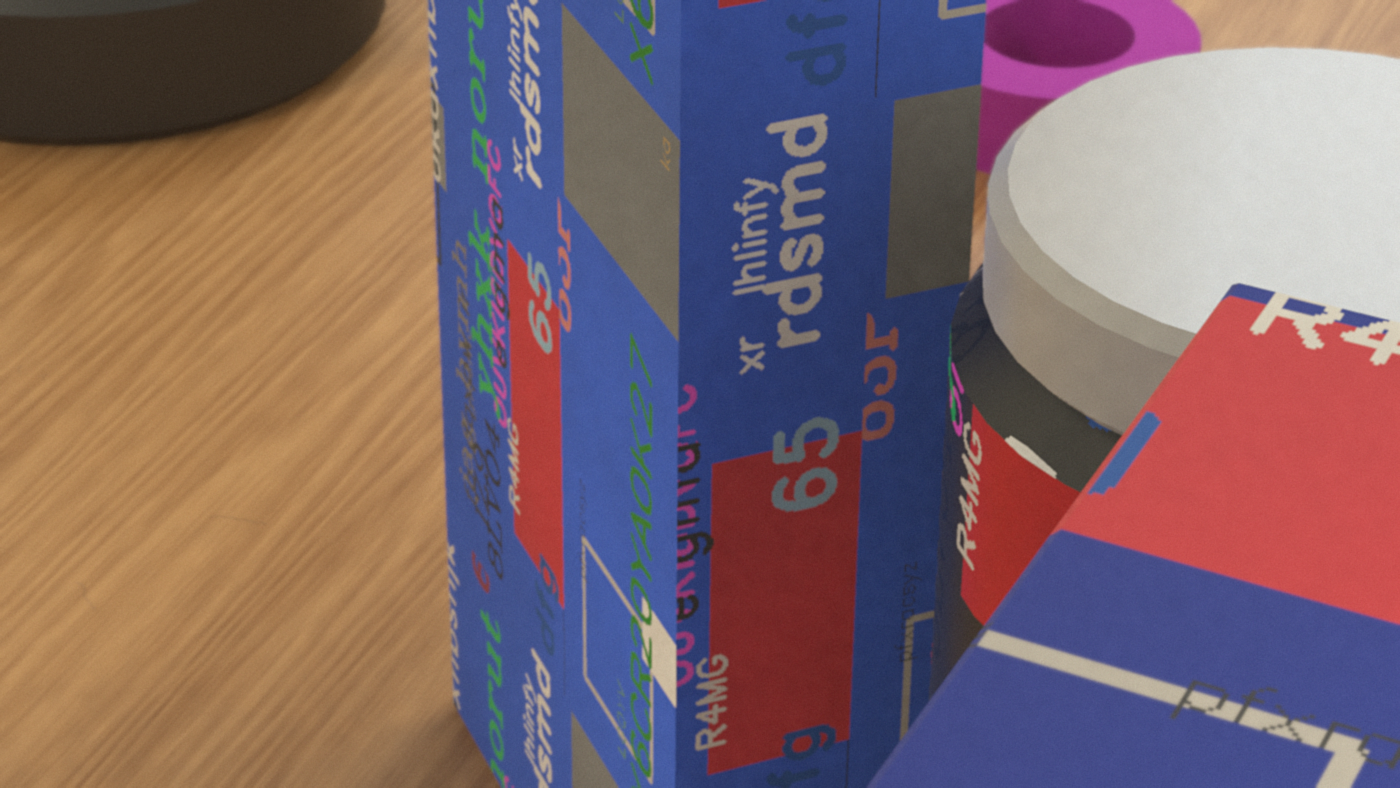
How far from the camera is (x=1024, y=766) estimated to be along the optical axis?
0.211m

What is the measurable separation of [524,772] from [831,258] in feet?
0.428

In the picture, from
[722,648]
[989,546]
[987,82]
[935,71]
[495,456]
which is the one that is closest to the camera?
[989,546]

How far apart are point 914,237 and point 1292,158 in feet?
0.175

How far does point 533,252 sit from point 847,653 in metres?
0.067

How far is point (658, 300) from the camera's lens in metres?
0.400

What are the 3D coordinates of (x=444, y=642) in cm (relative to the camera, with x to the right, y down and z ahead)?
(-4.1, 4.0, 54.6)

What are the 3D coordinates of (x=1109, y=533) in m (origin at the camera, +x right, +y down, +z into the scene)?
(0.028, 0.010, 0.233)

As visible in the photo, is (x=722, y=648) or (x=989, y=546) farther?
(x=722, y=648)

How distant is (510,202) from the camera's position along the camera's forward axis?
1.471ft

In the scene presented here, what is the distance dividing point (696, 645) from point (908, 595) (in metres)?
0.029

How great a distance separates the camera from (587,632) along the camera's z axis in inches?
17.92

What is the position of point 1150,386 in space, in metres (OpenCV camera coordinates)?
(0.045, -0.001, 0.339)

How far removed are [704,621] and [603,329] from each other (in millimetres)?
38

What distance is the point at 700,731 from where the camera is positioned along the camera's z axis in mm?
429

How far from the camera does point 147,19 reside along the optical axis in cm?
67.0

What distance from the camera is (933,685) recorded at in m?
0.393

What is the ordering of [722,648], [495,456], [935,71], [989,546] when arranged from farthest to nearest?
1. [495,456]
2. [722,648]
3. [935,71]
4. [989,546]

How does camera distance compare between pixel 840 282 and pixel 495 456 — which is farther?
pixel 495 456

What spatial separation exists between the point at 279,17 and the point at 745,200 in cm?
31.5

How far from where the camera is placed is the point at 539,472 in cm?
46.1

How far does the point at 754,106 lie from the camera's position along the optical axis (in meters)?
0.384
